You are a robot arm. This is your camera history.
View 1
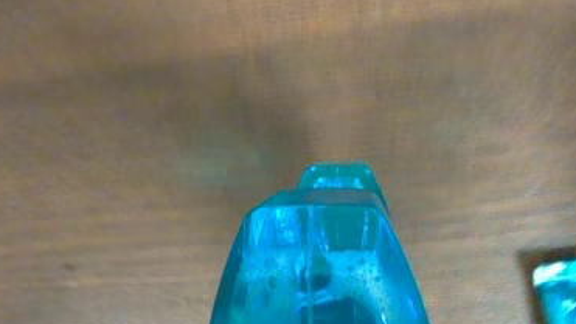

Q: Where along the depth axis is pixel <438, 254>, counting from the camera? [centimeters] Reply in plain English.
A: I'd estimate 22.3 centimeters.
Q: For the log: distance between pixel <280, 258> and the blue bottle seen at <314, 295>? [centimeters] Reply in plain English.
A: Around 0.8 centimeters, point to point.
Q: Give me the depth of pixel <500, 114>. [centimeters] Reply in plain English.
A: The camera is 21.9 centimeters from pixel <500, 114>.
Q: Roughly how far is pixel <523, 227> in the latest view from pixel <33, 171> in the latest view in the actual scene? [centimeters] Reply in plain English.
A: Somewhere around 23.0 centimeters.
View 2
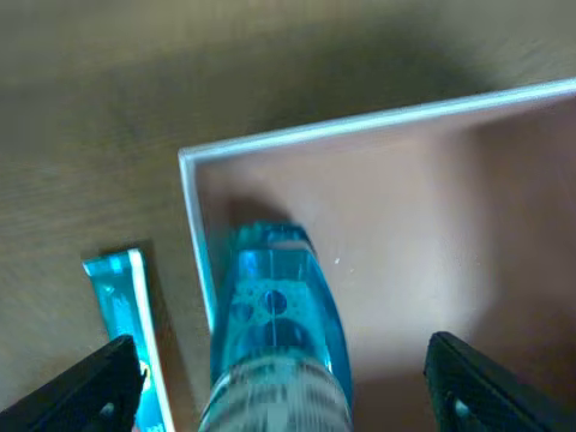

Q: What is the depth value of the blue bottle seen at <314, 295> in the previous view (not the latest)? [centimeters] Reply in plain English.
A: Estimated at 7.3 centimeters.
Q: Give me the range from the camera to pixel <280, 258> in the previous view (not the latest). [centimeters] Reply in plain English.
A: Looks like 7.6 centimeters.
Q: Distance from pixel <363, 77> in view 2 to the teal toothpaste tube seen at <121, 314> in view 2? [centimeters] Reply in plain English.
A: About 20.1 centimeters apart.
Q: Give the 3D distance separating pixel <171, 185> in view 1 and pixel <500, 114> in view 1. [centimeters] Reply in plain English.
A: Somewhere around 15.3 centimeters.
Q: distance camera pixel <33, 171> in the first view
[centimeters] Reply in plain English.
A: Around 24.9 centimeters.
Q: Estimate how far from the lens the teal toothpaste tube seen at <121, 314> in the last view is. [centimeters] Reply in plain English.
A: The teal toothpaste tube seen at <121, 314> in the last view sits about 22.8 centimeters away.
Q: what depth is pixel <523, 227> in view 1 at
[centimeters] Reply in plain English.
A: 21.8 centimeters or so.
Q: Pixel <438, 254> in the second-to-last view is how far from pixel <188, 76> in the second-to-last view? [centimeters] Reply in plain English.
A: That's roughly 14.0 centimeters.
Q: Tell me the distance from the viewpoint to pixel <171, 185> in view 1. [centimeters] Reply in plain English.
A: Its depth is about 24.0 centimeters.
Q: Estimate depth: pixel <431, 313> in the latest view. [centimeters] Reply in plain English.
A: It's 23.7 centimeters away.
